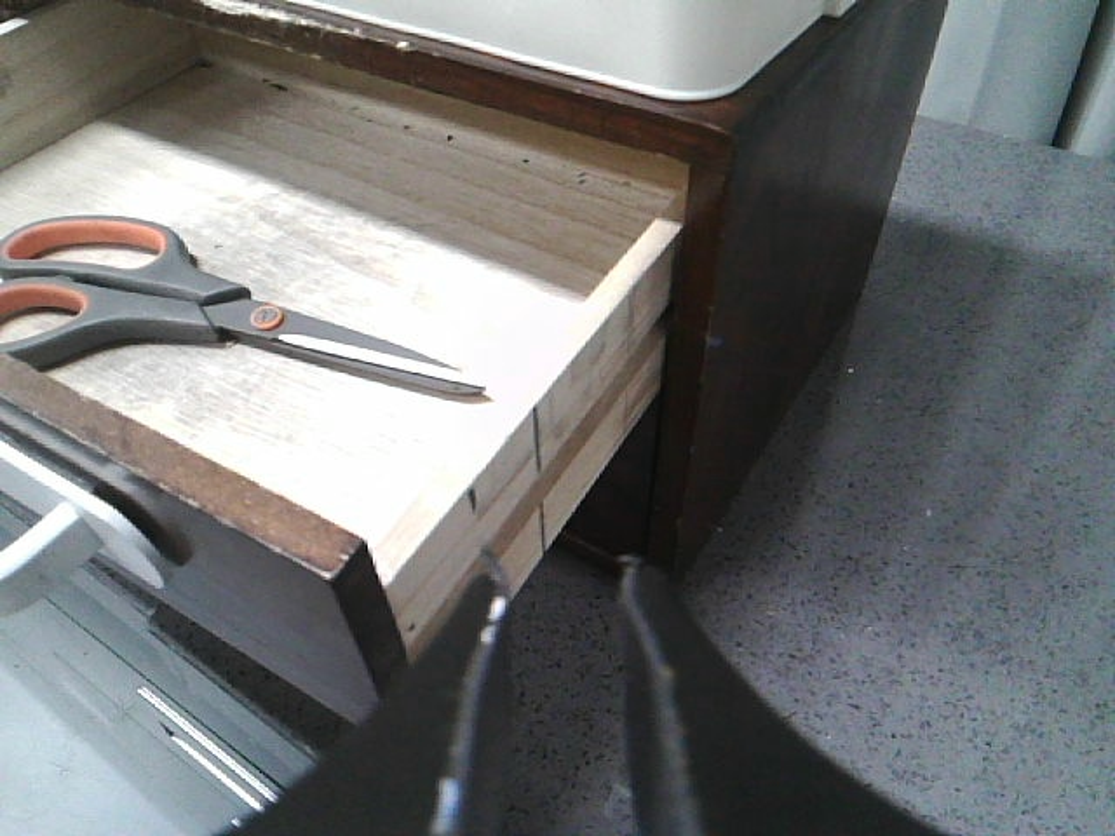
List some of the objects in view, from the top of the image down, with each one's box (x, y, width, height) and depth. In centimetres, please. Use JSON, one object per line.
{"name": "dark brown wooden drawer", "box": [0, 0, 686, 718], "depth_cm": 15.3}
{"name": "gray and orange scissors", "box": [0, 216, 484, 179], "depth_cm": 29.3}

